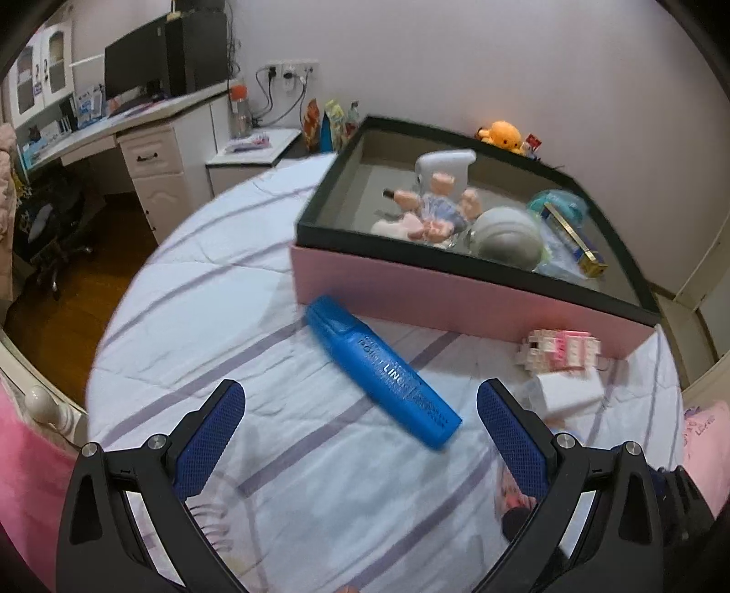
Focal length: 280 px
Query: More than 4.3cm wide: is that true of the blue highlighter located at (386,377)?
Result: No
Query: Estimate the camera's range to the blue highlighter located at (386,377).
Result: 131mm
